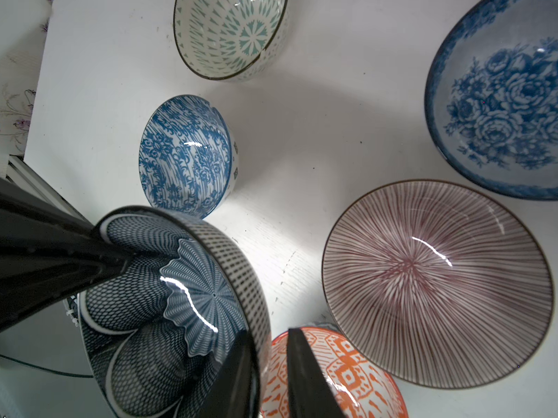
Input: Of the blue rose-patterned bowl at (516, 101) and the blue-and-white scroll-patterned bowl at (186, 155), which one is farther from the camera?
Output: the blue-and-white scroll-patterned bowl
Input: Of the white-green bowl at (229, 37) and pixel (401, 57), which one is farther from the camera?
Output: the white-green bowl at (229, 37)
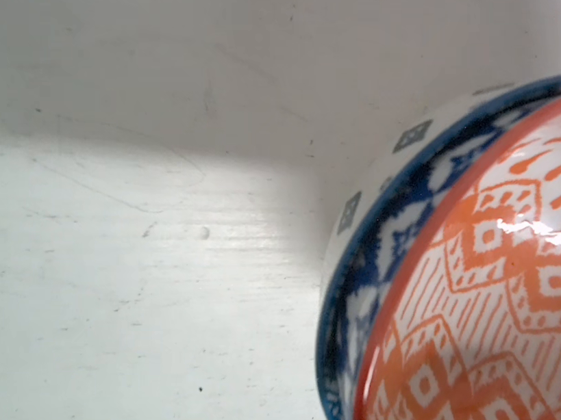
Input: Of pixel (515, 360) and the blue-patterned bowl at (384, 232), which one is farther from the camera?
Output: pixel (515, 360)
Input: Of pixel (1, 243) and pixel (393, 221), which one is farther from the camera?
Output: pixel (1, 243)
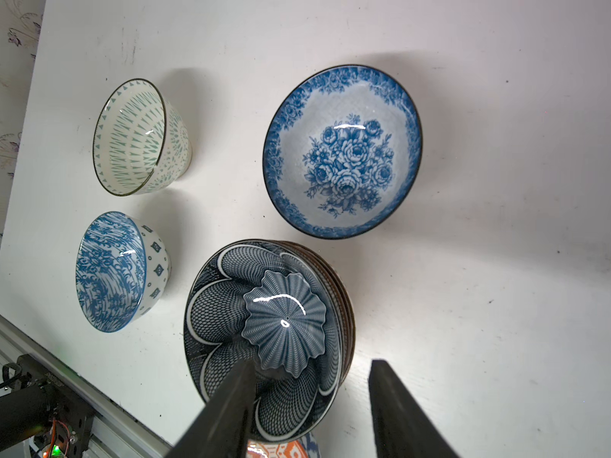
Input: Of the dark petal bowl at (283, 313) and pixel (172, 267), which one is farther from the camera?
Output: pixel (172, 267)
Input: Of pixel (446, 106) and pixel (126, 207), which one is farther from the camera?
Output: pixel (126, 207)
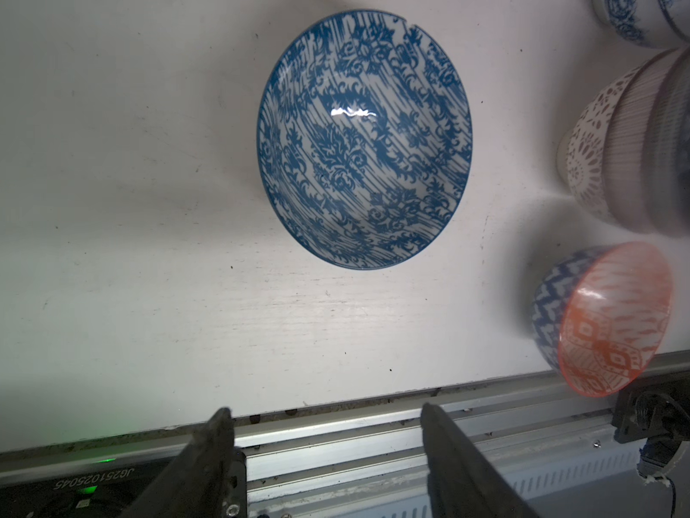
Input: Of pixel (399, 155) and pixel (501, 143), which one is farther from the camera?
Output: pixel (501, 143)
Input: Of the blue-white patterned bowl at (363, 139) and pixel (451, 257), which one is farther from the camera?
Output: pixel (451, 257)
